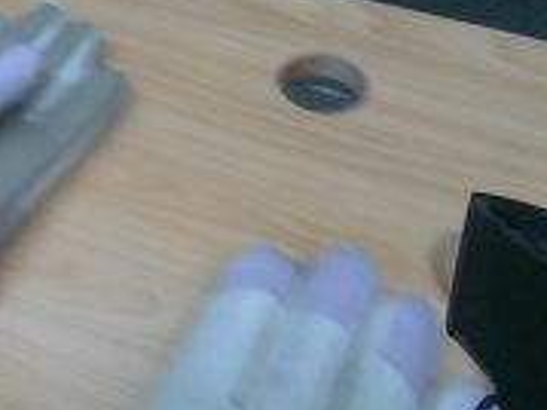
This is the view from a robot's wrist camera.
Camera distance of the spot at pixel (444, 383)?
10.9 inches
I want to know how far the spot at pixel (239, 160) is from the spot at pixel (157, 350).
4.4 inches
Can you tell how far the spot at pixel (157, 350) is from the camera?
10.7 inches
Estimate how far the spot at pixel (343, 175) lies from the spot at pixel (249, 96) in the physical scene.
2.8 inches
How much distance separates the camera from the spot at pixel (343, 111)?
14.6 inches
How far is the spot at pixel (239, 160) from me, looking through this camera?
13.4 inches
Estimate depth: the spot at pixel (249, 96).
14.6 inches
